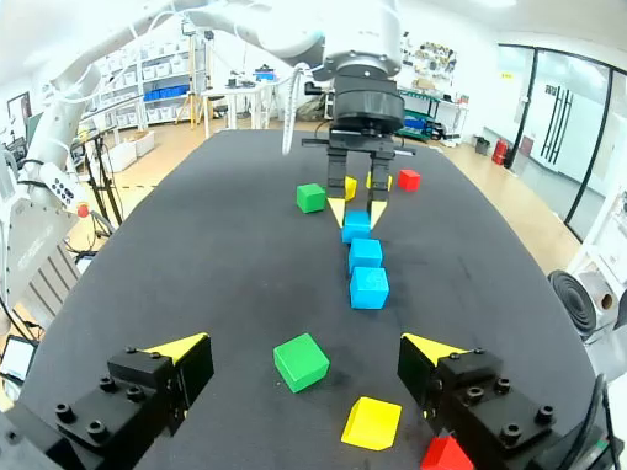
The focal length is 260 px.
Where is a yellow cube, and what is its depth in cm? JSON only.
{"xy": [371, 428], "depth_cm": 13.1}
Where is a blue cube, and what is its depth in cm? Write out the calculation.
Location: (368, 281)
Opposite edges: (369, 267), (369, 308)
Apparent span = 308 - 267 = 41 px
Real span ≈ 3.9 cm
Depth = focal length * real span / apparent span = 260 * 3.9 / 41 = 24.7 cm
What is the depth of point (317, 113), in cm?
376.8
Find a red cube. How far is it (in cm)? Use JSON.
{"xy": [409, 179], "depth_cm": 44.3}
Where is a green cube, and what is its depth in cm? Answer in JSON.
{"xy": [299, 359], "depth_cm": 17.0}
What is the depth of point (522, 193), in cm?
263.8
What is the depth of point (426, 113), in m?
3.739
